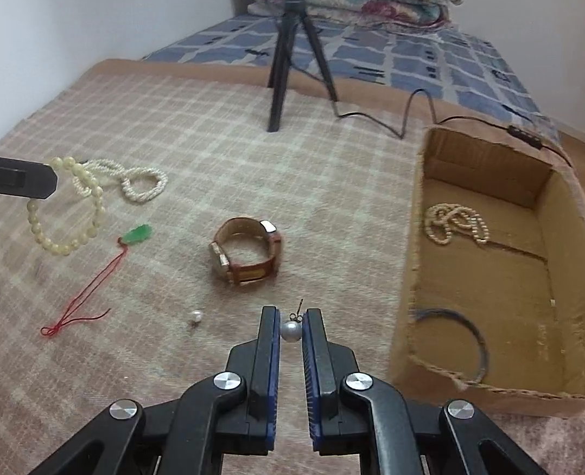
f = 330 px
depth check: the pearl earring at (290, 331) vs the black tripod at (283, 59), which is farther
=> The black tripod, it's more distant.
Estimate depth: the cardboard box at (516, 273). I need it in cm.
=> Estimated at 26.0 centimetres.
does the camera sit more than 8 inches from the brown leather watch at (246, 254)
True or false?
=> True
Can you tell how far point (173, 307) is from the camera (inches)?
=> That's 9.4 inches.
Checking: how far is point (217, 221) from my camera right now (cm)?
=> Its depth is about 29.9 centimetres.
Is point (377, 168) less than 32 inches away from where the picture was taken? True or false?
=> True
